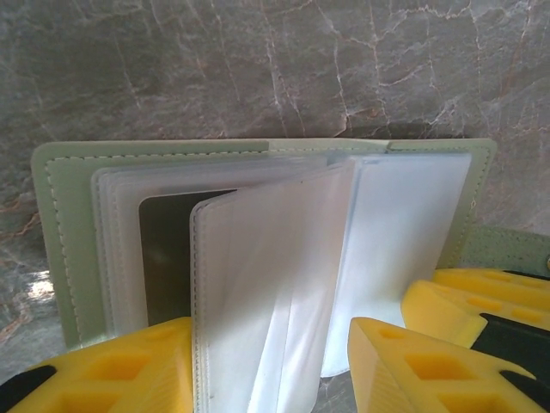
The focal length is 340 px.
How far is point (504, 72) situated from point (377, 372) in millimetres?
128

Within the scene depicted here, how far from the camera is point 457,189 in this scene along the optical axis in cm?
14.2

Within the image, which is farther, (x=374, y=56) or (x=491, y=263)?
(x=491, y=263)

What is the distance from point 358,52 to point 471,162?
7.5 centimetres

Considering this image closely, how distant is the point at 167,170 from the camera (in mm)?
90

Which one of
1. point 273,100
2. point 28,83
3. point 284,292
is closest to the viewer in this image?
point 28,83

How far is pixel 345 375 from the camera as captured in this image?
166 millimetres

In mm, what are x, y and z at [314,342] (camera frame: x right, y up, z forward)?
(17, -54, 135)

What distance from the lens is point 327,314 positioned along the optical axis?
13.4 centimetres

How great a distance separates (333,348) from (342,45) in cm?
11.6

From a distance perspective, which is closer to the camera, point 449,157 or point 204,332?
point 204,332

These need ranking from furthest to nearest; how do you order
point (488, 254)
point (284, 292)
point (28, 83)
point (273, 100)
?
point (488, 254) > point (284, 292) > point (273, 100) > point (28, 83)

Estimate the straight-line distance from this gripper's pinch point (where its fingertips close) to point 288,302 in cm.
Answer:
2.8

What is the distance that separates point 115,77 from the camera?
0.256 feet

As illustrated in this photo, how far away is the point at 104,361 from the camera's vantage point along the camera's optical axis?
0.07m

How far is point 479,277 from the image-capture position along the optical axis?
147mm

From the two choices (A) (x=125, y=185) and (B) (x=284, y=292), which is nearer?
(A) (x=125, y=185)

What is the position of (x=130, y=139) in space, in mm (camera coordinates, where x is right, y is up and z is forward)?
(-35, 17, 84)

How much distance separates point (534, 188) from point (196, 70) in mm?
183

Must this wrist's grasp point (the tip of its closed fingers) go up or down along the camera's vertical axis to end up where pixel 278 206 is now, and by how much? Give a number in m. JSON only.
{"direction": "up", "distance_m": 0.035}

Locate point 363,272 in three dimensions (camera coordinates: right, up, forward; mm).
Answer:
(36, -25, 132)

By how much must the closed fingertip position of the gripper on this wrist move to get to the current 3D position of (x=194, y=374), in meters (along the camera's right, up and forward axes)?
(-0.021, -0.009, -0.006)

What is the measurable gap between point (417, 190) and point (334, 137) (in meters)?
0.04

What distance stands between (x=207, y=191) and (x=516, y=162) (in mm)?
150

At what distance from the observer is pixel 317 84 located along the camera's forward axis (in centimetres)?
10.0

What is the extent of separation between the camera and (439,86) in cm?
12.1

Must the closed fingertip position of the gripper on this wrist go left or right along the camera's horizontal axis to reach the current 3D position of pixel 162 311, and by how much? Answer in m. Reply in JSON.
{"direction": "left", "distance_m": 0.035}
